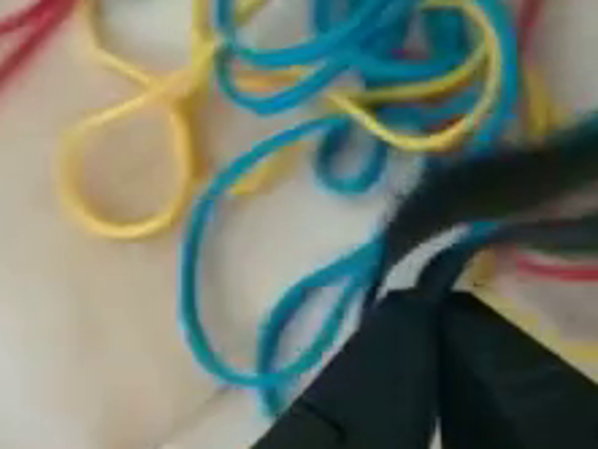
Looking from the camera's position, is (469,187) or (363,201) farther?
(363,201)

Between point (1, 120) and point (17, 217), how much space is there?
25mm

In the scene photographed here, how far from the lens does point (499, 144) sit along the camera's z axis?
0.14 meters

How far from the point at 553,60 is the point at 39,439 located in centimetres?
12.0

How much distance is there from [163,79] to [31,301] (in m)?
0.05

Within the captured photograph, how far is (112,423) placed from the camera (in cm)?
16.9

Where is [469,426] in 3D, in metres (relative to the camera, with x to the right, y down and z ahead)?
(0.016, 0.019, 0.084)

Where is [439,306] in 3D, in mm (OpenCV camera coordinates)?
(16, 9, 101)

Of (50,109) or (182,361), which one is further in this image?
(50,109)

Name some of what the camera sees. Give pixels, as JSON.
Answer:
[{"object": "dark rubber band", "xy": [520, 190]}]

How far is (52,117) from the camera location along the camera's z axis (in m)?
0.20

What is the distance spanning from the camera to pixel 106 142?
0.610 feet

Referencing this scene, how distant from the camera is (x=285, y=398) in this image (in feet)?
0.50

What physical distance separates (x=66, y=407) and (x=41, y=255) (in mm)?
32

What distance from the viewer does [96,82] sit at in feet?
0.63

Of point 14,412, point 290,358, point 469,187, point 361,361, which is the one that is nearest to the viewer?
point 361,361

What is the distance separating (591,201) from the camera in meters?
0.13

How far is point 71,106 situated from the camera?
0.19 metres
